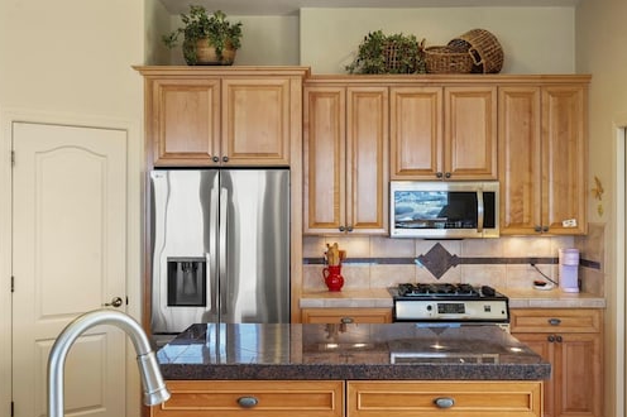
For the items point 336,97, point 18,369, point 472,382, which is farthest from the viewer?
point 336,97

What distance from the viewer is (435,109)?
4332 millimetres

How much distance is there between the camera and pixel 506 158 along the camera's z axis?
14.2 ft

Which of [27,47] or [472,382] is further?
[27,47]

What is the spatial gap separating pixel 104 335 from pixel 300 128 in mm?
1839

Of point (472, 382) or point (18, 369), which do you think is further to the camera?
point (18, 369)

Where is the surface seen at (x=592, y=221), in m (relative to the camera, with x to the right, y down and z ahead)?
(1.92, 0.09, 4.21)

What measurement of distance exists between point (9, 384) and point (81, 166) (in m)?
1.37

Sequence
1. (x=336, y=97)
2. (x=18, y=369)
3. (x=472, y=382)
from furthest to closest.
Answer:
1. (x=336, y=97)
2. (x=18, y=369)
3. (x=472, y=382)

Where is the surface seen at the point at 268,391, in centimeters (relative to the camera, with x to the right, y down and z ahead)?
(-16, 66, 224)

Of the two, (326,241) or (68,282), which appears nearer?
(68,282)

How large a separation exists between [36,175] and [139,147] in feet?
2.13

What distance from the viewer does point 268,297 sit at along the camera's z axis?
3.98 m

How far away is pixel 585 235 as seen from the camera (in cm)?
436

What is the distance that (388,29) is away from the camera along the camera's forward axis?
4674 millimetres

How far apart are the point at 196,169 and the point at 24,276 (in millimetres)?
1207

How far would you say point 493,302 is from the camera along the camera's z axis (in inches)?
157

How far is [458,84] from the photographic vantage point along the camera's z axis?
4323mm

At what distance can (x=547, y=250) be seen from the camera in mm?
4602

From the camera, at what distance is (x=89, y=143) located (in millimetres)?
3936

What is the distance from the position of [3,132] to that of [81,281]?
1.00 m

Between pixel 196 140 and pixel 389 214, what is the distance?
141 centimetres

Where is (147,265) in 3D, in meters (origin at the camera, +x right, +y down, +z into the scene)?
(-1.08, 0.38, 4.05)
